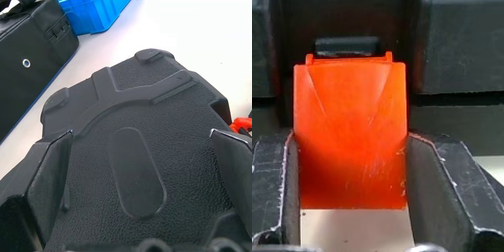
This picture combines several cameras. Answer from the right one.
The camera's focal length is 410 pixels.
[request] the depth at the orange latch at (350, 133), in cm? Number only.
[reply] 9.9
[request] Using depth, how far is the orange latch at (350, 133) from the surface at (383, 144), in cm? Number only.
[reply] 0.8
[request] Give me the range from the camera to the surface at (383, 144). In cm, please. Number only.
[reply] 10.0
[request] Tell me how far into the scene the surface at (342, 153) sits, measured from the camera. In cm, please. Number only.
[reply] 9.9
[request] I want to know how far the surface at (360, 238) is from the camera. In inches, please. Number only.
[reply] 4.4
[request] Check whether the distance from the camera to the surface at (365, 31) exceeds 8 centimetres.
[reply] Yes.
